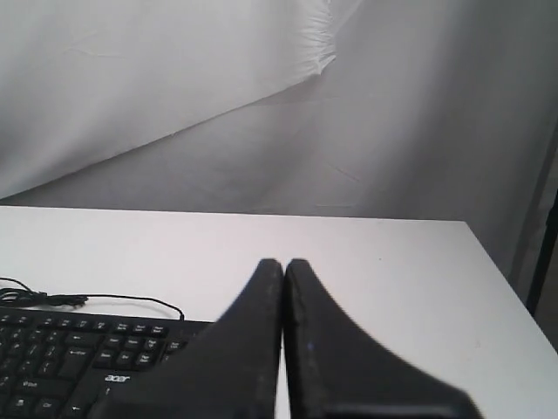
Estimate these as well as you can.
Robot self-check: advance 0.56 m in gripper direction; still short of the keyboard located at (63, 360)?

nope

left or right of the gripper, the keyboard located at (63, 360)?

left

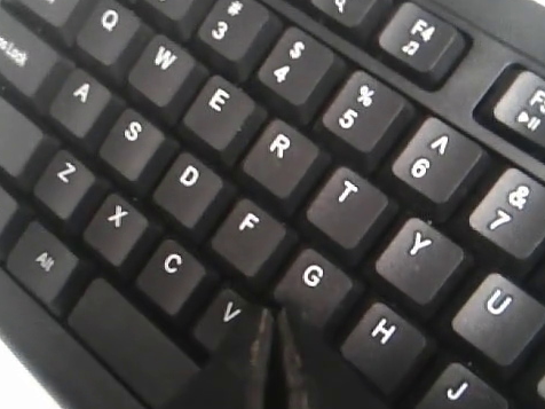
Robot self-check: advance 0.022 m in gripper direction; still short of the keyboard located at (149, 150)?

yep

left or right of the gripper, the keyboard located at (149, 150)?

left

